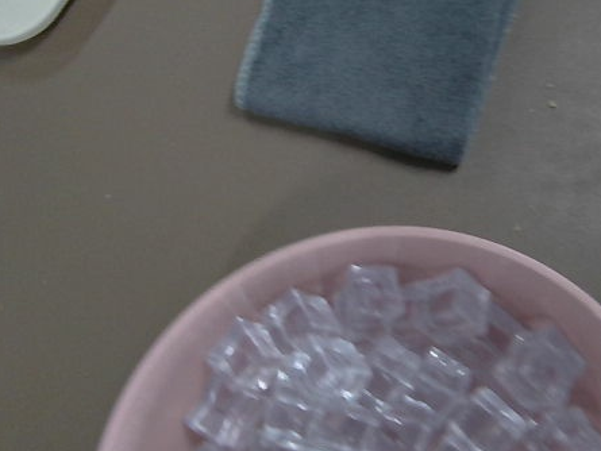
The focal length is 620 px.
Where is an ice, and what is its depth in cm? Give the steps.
Position in the image: (369, 300)
Opposite edges: (370, 266), (370, 338)
Size in pixels = 338 - 266 = 72 px
Real size ~ 3.0 cm
Depth = focal length * real size / size in pixels = 620 * 3.0 / 72 = 25.8 cm
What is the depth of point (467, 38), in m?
0.318
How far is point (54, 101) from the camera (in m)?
0.333
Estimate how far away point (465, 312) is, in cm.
24.4
